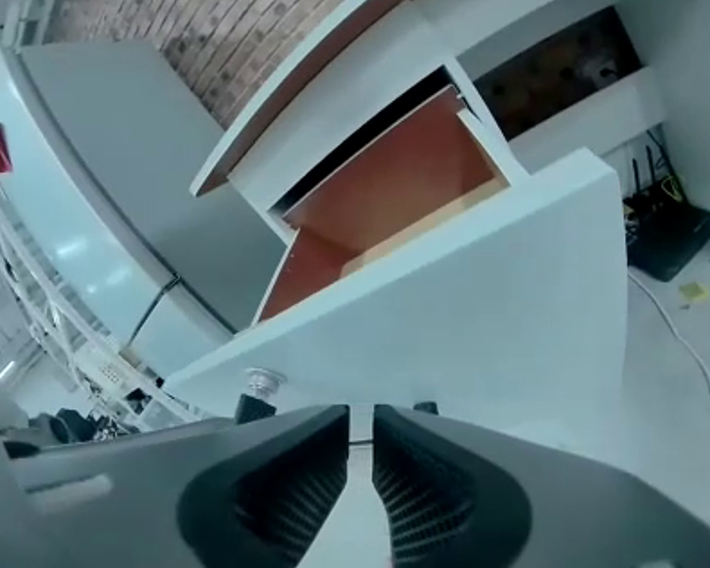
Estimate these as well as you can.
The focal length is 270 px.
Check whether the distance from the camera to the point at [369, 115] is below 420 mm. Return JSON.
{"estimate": true}

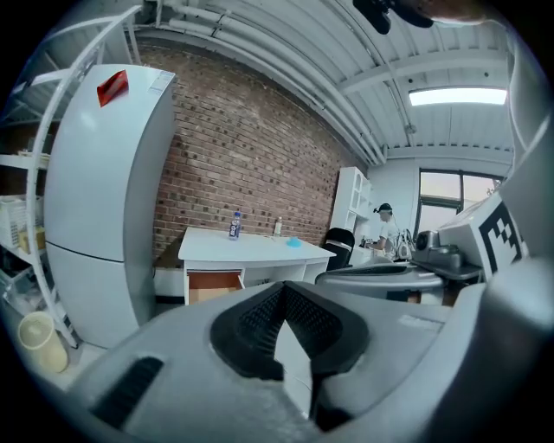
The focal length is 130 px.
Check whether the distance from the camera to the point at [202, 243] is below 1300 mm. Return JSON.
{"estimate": true}

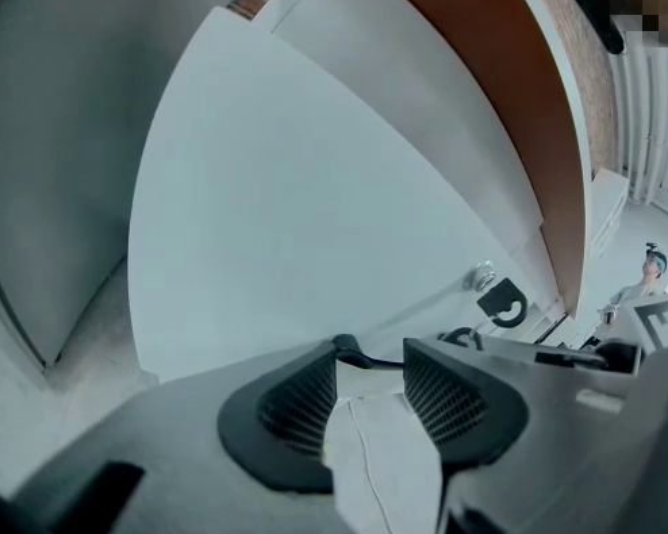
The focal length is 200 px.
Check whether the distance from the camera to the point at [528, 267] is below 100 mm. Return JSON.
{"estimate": false}

